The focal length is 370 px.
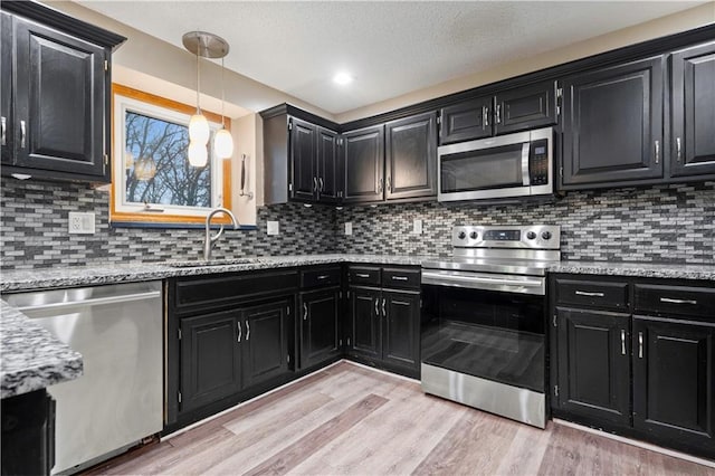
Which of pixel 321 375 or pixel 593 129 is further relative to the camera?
pixel 321 375

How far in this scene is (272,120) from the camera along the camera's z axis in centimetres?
315

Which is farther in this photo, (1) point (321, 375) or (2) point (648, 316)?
(1) point (321, 375)

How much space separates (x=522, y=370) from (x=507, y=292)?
0.47 m

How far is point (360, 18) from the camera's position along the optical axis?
7.36 ft

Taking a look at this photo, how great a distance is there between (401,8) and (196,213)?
83.6 inches

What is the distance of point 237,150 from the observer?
3.27m

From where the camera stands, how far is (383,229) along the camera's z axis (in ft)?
11.9

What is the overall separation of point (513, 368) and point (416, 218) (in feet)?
5.14

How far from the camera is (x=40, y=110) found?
1762 millimetres

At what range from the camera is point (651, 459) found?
70.9 inches

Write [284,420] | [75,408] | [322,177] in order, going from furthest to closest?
[322,177] > [284,420] > [75,408]

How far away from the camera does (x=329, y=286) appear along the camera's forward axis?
2.97 m

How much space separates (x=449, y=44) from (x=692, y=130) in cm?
152

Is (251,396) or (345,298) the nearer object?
(251,396)

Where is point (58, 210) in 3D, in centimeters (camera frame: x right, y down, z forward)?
(-168, -15, 206)

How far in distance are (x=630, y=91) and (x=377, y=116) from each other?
1.84 meters

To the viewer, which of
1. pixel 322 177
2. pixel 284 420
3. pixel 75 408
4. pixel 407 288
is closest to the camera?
pixel 75 408

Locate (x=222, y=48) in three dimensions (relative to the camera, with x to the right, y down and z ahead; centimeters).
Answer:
(-93, -131, 254)

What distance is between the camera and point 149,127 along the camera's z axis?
2730 millimetres

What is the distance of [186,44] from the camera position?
96.2 inches

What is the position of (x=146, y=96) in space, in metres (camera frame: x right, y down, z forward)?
(-1.55, -1.04, 2.69)

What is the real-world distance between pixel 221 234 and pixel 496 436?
226cm
